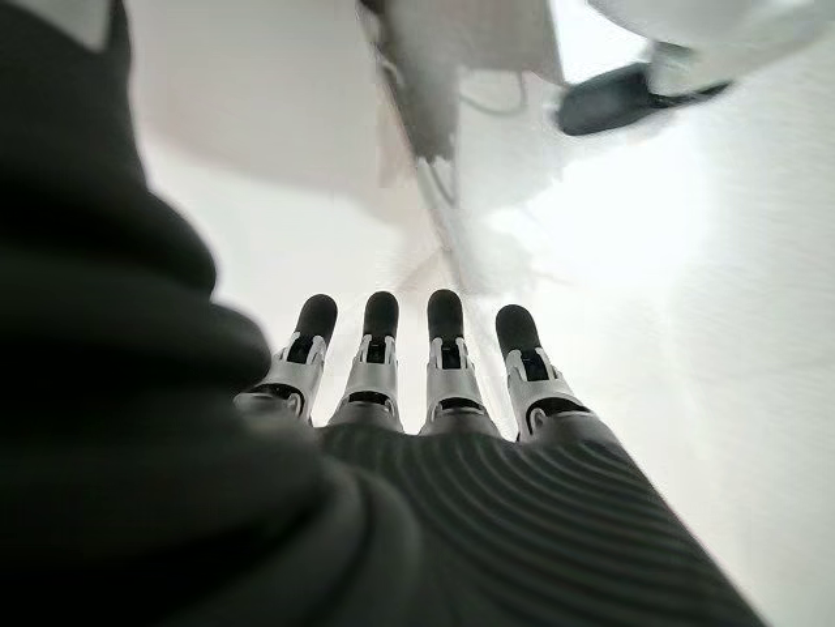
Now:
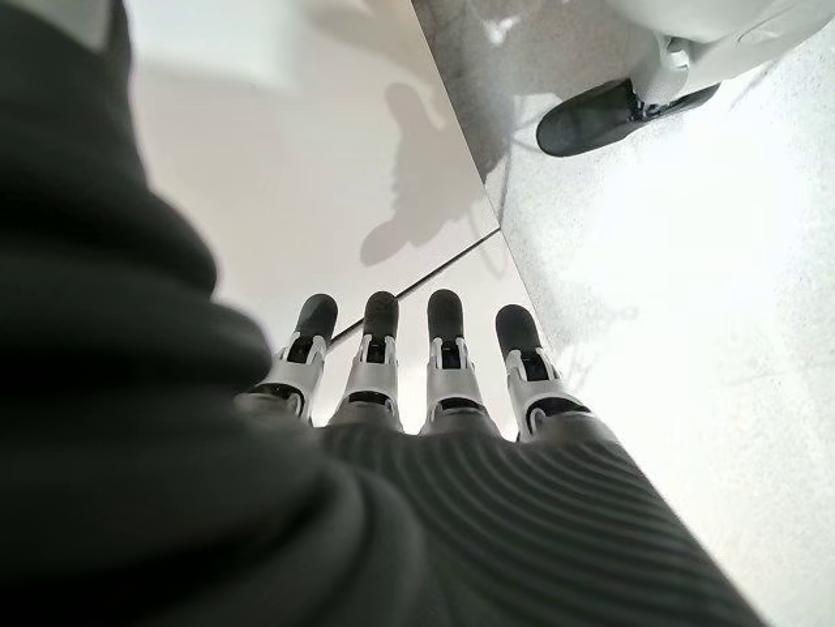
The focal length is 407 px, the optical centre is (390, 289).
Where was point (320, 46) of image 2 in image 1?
[281, 94]
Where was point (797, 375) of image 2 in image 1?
[682, 397]
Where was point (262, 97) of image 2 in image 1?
[224, 165]
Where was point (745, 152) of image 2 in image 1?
[656, 206]
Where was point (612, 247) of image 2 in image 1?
[541, 278]
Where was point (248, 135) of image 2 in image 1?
[210, 210]
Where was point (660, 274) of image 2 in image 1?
[579, 305]
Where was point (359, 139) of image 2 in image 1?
[316, 186]
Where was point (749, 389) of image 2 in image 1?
[643, 407]
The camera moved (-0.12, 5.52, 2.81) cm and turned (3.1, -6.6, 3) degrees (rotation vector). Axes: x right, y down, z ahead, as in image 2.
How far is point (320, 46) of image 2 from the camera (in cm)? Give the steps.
Same point in image 1: (281, 94)
Lens distortion: small
Corrected for the turn = (281, 94) rotated by (-3.1, 6.6, -3) degrees = (323, 129)
Disparity in y = 129 - 46 = 83 px
Pixels from centre = 129 - 289 = -160 px
Depth = (focal length * move down - pixels from centre * move ahead) / disparity = (407 * 5.52 - (-160) * 2.81) / 83 = (2246.64 - (-449.6)) / 83 = 2696.24 / 83 = 32.5 cm
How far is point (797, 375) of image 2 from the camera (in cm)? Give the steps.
Same point in image 1: (682, 397)
Lens distortion: too large to triangulate
Estimated depth ~ 48.8 cm
